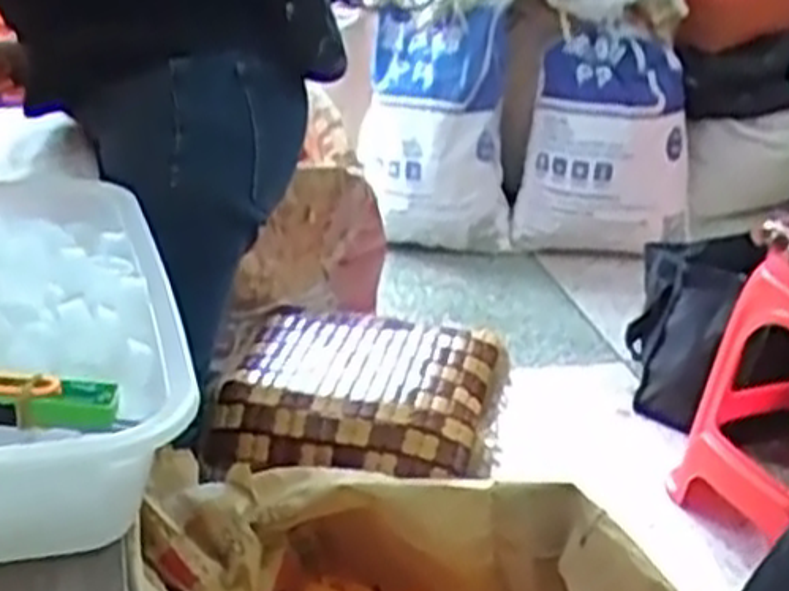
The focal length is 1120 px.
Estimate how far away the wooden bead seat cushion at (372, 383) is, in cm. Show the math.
Edges: (208, 395), (500, 393)
Real span ≈ 33.3 cm
Span in pixels = √((500 − 208)² + (395 − 393)²) = 292 px
Distance from the camera = focal length × real span / span in pixels = 1120 × 33.3 / 292 = 127.7 cm
